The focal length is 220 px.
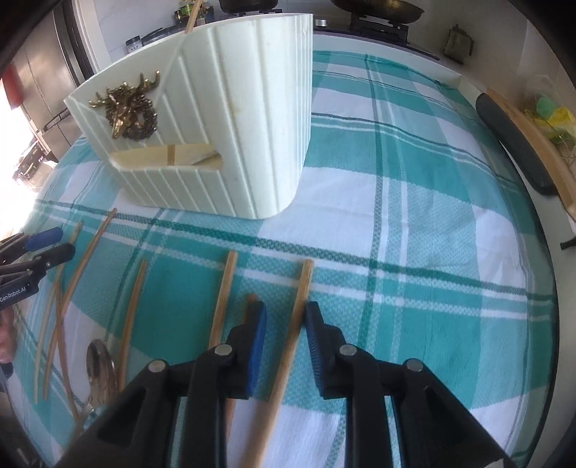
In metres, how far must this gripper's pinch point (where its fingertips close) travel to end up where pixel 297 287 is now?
0.01

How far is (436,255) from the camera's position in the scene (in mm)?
133

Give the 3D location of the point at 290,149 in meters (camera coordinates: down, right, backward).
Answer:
(-0.056, 0.003, -0.117)

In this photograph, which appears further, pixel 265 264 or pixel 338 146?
pixel 338 146

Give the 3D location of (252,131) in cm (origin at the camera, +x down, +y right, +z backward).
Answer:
(-5.3, -1.4, -8.9)

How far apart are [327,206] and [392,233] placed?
5.1cm

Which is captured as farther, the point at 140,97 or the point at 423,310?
the point at 423,310

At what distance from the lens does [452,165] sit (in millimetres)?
174

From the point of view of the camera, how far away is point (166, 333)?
0.390 feet

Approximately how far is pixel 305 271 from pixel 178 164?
10.3 cm

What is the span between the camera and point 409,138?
193 millimetres

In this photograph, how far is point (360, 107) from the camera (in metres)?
0.22

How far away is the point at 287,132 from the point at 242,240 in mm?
75

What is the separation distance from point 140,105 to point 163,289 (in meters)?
0.11

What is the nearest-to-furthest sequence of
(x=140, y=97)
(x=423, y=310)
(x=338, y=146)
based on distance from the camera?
(x=140, y=97) < (x=423, y=310) < (x=338, y=146)

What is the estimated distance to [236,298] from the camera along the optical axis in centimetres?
12.9

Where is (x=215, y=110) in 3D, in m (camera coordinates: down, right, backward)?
(-0.059, -0.029, -0.077)

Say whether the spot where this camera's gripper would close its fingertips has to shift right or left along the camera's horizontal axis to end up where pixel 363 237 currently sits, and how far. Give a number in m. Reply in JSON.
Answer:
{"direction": "right", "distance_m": 0.052}

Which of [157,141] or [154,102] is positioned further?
[157,141]

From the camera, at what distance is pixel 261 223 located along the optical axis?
15.1 cm

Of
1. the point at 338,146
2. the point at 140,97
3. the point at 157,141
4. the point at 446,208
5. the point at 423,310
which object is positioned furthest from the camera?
the point at 338,146

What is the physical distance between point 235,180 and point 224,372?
0.10 m

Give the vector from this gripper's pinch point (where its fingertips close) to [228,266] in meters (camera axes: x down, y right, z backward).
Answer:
(-0.025, -0.036, -0.007)

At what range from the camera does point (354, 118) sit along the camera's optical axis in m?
0.21

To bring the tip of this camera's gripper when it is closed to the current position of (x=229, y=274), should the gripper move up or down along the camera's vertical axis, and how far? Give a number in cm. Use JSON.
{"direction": "up", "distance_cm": 2.1}

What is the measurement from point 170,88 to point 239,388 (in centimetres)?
12.1

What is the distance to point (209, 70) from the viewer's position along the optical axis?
59mm
